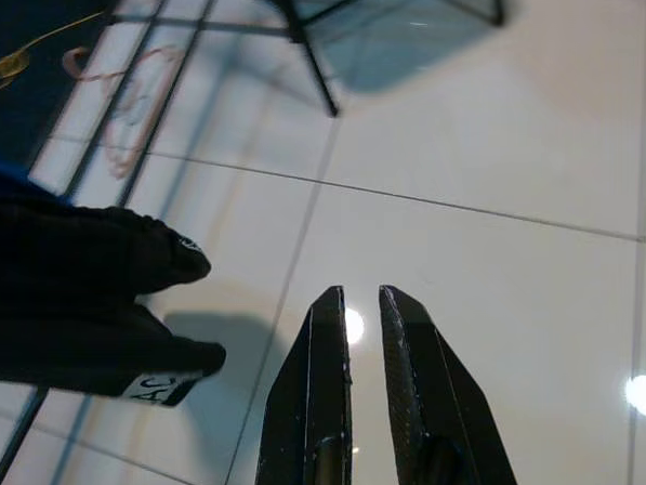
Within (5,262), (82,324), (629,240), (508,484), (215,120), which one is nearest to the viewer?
(508,484)

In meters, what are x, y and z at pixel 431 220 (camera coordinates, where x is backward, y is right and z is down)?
(-0.810, 0.200, -0.042)

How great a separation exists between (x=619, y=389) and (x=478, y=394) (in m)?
0.754

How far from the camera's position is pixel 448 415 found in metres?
0.070

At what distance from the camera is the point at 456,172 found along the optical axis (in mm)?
831

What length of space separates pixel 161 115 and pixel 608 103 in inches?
36.58

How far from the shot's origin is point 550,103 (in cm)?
84.9

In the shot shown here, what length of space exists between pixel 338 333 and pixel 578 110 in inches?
36.87

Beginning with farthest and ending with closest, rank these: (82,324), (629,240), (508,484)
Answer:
(629,240)
(82,324)
(508,484)

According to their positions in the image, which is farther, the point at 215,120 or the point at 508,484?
the point at 215,120

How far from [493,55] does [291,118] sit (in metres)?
0.441

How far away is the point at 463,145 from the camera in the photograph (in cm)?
84.7

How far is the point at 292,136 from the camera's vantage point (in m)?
0.910

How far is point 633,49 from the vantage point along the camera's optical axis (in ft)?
2.827

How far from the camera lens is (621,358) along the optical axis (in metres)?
0.677

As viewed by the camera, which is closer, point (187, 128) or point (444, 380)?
point (444, 380)

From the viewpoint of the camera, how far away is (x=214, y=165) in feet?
3.011

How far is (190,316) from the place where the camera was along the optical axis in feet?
2.664

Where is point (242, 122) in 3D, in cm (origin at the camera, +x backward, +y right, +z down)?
(-94.4, -17.3, -25.9)

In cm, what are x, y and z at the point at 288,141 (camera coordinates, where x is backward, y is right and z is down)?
(-90.9, -7.2, -21.1)

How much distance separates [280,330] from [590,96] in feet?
2.427

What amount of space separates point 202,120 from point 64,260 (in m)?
0.661

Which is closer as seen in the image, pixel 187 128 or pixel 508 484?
pixel 508 484
